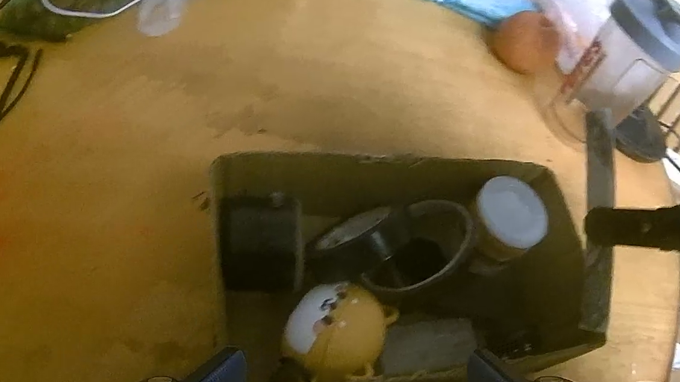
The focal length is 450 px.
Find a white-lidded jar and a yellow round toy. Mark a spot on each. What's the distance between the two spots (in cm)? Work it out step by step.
White-lidded jar: pixel (512, 215), depth ≈ 28.9 cm
Yellow round toy: pixel (337, 329), depth ≈ 23.7 cm
Difference in the image plane ≈ 13.3 cm
Depth difference = 28.9 - 23.7 = 5.2 cm
Straight-line distance = sqrt(difference in the image plane^2 + depth difference^2) = sqrt(13.3^2 + 5.2^2) = 14.3 cm
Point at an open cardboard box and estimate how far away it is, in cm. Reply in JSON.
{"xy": [379, 169], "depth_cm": 28.0}
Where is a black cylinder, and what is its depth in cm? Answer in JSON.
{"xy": [259, 245], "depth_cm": 24.2}
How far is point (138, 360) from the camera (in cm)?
25.2
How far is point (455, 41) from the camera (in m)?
0.479
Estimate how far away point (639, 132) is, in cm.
48.1
